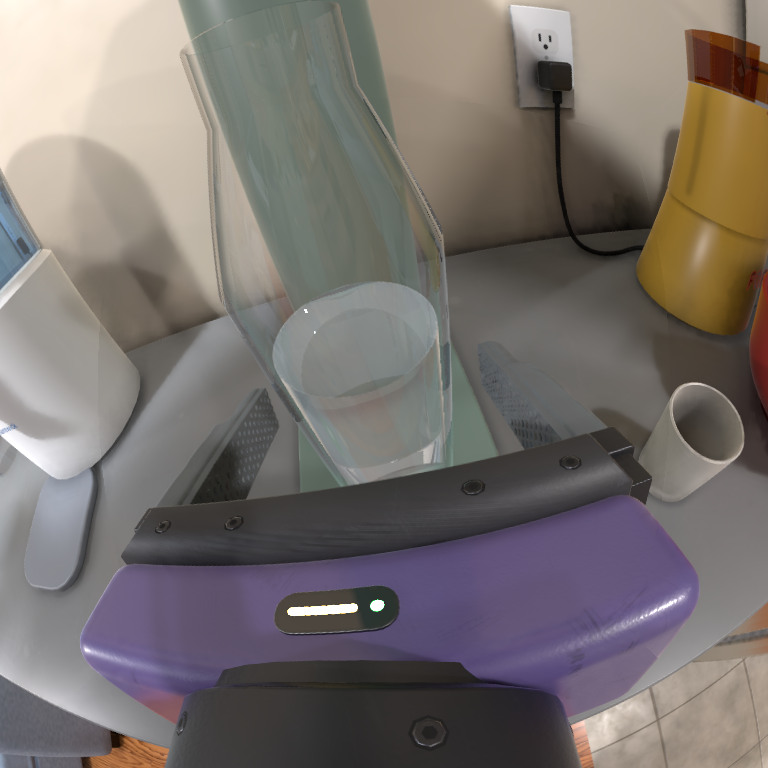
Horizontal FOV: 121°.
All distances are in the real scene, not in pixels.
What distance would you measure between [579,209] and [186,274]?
486 mm

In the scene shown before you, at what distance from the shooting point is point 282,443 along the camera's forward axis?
267 mm

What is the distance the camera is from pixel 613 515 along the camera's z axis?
0.049 metres

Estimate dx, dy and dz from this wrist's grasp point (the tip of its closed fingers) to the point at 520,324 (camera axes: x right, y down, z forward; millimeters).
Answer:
(126, -54, 118)

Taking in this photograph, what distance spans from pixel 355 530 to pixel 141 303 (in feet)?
1.484

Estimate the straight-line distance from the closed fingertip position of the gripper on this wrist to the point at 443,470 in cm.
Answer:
11.4

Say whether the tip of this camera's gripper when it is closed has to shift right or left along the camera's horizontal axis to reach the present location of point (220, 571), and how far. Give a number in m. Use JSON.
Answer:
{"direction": "left", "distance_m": 0.025}

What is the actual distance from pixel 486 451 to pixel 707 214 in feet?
0.916

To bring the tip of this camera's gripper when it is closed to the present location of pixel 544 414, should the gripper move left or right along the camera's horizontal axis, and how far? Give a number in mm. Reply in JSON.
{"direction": "right", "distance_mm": 55}

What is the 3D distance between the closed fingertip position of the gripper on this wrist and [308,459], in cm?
8.7

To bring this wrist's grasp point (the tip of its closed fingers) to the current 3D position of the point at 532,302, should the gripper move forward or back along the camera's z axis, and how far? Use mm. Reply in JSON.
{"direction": "forward", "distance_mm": 134}

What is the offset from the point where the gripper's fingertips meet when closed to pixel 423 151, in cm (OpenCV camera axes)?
(4.5, -23.5, 12.8)

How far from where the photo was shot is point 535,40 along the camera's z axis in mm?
219

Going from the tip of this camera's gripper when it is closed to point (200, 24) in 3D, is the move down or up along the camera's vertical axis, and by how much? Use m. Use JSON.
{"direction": "up", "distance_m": 0.173}

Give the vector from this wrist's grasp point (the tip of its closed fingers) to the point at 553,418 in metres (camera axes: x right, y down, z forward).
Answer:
(0.056, 0.009, -0.084)

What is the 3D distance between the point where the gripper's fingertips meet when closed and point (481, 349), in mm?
57

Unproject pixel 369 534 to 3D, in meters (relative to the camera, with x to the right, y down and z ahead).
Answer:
(-0.003, 0.027, 0.061)

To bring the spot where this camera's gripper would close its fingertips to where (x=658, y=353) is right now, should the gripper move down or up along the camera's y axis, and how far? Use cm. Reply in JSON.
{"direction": "up", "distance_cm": 2.8}

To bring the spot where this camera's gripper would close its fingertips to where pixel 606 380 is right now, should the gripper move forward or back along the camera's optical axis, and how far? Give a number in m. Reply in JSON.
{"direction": "forward", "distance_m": 0.063}

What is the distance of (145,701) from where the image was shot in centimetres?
4.2
